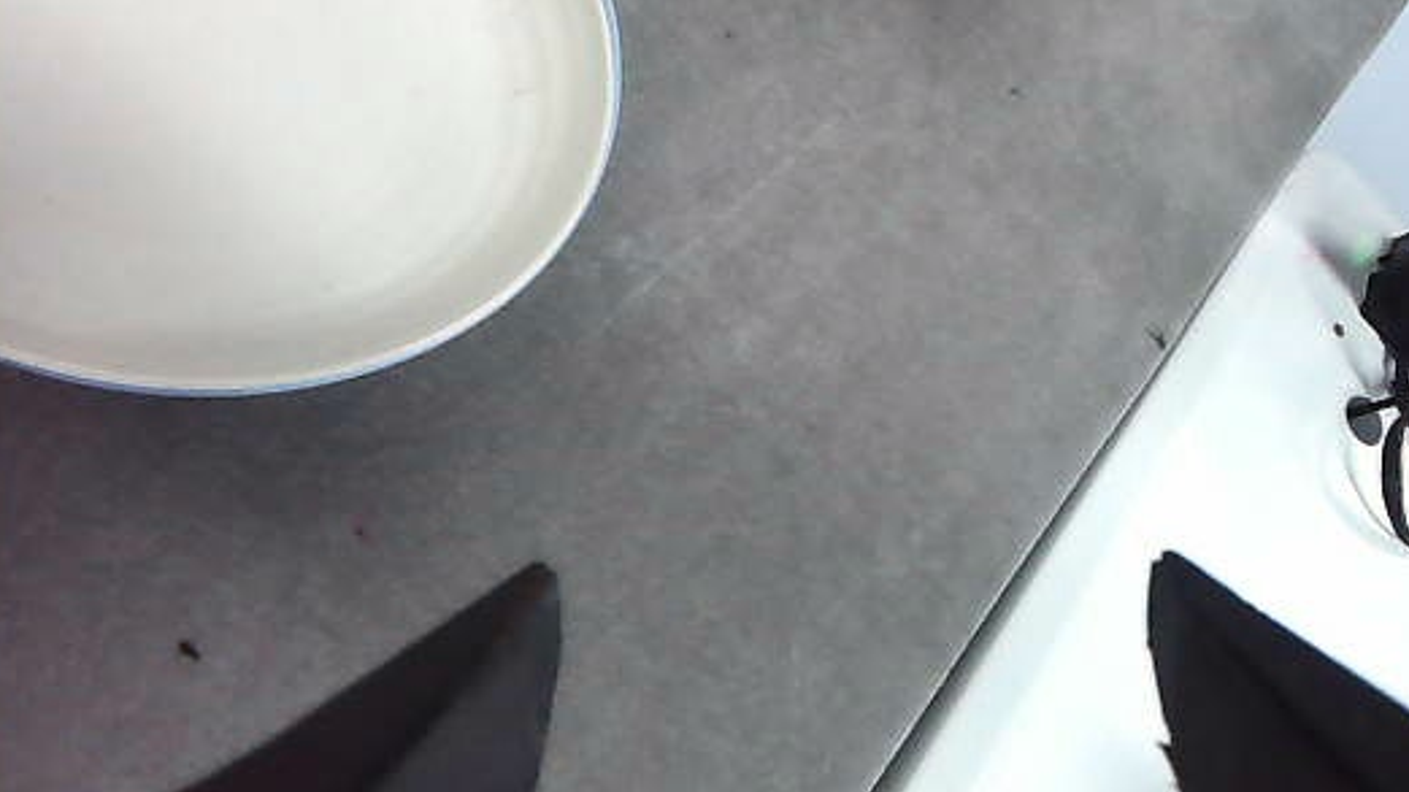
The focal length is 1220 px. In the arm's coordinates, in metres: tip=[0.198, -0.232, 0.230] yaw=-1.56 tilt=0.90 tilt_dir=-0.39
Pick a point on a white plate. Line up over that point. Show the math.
White plate: at (293, 109)
Spot straight below the gripper: (477, 765)
Error right in the picture ≈ -0.069 m
Error up in the picture ≈ 0.151 m
Picture right, in the arm's axes = (cos(yaw), sin(yaw)) = (cos(-1.56), sin(-1.56)) = (0.011, -1.000)
Picture up, in the arm's axes = (-sin(yaw), cos(yaw)) = (1.000, 0.011)
Move = error right * picture right + error up * picture up = -0.069 * (0.011, -1.000) + 0.151 * (1.000, 0.011) = (0.150, 0.071) m
New position = tip + move = (0.198, -0.232) + (0.150, 0.071) = (0.348, -0.161) m
Distance to move = sqrt(0.150^2 + 0.071^2) = 0.166 m
Lined up to begin with (within 0.02 m)? 0.166 >= 0.02, so no
